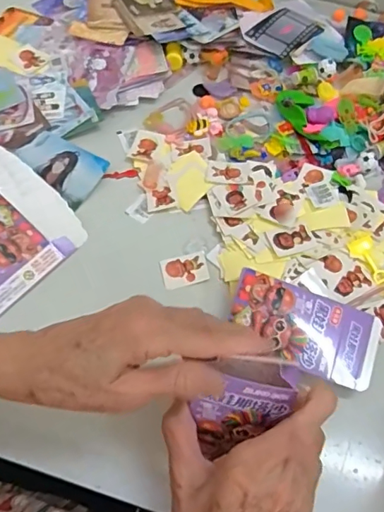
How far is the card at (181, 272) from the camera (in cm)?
44.1
